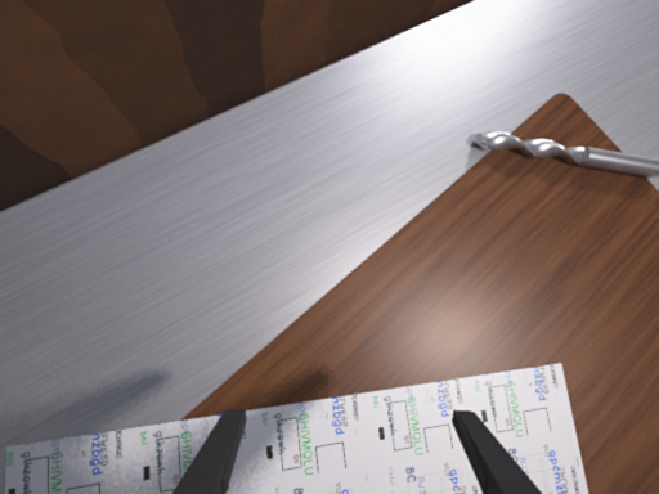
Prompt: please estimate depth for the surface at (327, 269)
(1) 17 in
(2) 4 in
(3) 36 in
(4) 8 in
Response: 4

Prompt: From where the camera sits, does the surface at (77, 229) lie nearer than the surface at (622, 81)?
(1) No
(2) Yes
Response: 2

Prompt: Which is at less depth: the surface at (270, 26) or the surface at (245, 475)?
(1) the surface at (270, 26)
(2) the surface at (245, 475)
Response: 2

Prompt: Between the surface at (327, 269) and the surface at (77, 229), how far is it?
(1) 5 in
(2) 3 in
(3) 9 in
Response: 1

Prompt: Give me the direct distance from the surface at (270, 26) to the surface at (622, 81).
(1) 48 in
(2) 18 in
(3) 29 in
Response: 2

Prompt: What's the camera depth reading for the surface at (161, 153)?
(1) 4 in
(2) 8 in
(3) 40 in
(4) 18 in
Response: 2

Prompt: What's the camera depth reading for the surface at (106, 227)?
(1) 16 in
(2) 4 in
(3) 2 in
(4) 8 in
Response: 4

